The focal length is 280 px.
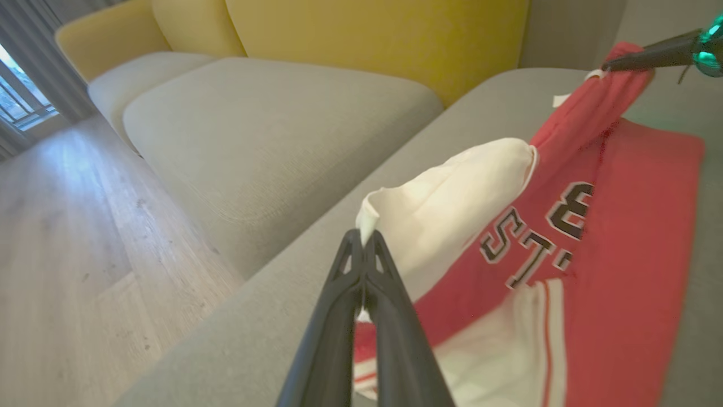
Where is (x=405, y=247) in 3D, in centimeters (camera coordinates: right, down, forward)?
(1.8, 1.3, 11.2)

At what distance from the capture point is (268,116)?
23.95 inches

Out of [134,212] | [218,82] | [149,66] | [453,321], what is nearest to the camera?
[453,321]

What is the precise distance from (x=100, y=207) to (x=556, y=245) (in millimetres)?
1656

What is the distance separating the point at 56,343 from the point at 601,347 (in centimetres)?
121.1

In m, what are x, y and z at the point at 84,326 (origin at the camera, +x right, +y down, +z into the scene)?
(-0.808, 0.324, 0.762)

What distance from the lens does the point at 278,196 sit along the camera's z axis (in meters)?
0.446

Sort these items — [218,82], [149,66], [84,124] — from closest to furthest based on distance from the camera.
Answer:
[218,82] → [149,66] → [84,124]

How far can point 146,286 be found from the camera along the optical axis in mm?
821

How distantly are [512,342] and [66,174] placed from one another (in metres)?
2.319

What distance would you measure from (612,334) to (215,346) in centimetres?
32.2

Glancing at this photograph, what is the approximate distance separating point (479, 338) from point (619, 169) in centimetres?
24.3

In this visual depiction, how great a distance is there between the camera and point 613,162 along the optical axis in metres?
0.285

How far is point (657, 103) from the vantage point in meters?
0.368

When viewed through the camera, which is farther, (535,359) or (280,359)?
(280,359)

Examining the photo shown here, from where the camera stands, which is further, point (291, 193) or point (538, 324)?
point (291, 193)

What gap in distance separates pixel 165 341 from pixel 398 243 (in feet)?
2.714

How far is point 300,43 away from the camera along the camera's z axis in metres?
0.938

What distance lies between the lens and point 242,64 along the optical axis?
3.313ft

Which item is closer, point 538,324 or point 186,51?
point 538,324

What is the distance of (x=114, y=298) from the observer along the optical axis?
812mm

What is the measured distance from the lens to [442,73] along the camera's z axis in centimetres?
64.4

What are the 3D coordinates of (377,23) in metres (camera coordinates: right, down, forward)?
(0.041, -0.482, 0.680)
